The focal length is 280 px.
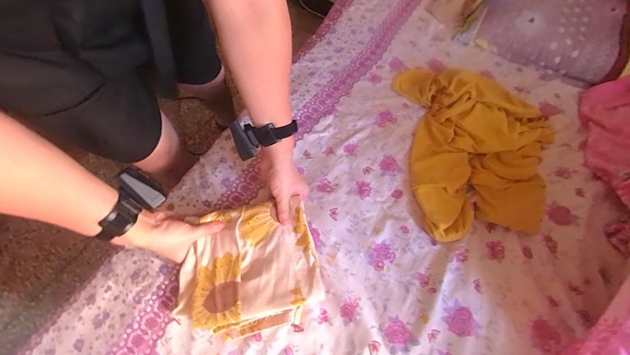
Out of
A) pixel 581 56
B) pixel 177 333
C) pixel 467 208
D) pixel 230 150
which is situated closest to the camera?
pixel 177 333

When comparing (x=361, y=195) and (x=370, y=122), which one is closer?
(x=361, y=195)

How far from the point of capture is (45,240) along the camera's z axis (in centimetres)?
110.6

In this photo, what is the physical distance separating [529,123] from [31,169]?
36.41 inches

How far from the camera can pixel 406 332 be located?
0.481m

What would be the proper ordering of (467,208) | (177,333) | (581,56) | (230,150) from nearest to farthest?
(177,333)
(467,208)
(230,150)
(581,56)

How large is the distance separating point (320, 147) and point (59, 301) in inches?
45.20

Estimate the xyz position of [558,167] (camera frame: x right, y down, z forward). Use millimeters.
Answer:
(593, -24, 675)

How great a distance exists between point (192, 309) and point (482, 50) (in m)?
1.048

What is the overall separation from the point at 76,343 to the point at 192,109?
1.126m

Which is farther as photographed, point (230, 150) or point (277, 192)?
point (230, 150)

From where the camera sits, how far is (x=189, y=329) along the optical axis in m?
0.480

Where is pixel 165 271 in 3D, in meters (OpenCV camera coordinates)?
(-0.278, 0.174, 0.513)

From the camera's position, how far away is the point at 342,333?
479 millimetres

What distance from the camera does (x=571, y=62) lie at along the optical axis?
2.703 feet

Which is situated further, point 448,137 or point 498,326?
point 448,137

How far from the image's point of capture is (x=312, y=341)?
473mm

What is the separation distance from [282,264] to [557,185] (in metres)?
0.645

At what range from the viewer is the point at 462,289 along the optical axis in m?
0.518

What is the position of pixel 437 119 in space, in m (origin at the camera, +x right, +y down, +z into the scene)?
(0.303, -0.143, 0.684)

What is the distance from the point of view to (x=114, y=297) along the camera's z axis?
0.495m

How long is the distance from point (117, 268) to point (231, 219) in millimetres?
238

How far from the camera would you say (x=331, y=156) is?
25.13 inches
